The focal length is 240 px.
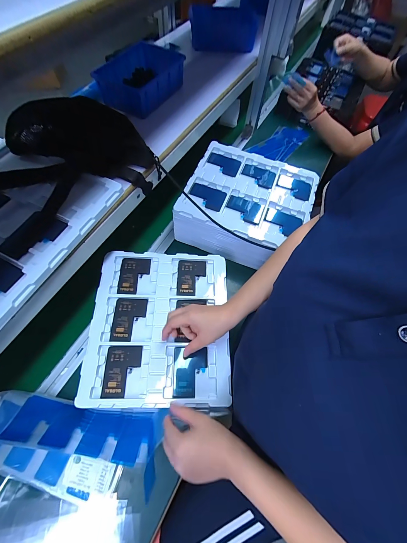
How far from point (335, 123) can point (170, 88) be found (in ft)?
1.984

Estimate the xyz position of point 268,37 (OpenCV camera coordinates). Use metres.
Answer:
(0.174, -0.628, 0.650)

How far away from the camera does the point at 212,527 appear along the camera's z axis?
41.8 centimetres

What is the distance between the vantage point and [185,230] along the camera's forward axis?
0.630 m

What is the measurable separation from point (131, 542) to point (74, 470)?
0.154 meters

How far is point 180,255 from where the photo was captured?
0.574 metres

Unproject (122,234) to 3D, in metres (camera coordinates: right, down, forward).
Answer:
(-0.235, -0.107, 0.703)

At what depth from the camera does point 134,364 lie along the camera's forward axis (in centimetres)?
46.6

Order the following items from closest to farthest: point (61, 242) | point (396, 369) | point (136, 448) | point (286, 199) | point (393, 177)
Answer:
point (396, 369) → point (393, 177) → point (61, 242) → point (136, 448) → point (286, 199)

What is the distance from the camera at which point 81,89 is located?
2.002ft

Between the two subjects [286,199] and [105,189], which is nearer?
[105,189]

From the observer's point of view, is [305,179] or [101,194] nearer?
[101,194]

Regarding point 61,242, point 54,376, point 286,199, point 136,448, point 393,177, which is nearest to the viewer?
point 393,177

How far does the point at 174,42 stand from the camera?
75.9 cm

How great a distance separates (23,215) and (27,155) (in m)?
0.151

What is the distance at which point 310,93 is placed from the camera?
74.9 centimetres

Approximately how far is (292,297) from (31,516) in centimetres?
57.3

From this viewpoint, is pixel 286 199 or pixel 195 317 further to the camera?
pixel 286 199

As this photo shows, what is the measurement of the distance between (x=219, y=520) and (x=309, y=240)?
19.43 inches

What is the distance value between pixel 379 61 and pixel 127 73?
0.946 meters

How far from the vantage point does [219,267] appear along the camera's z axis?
57.2 centimetres

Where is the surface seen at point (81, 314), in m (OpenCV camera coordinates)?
(-0.311, 0.109, 0.617)

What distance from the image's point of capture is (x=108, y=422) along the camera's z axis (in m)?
0.469
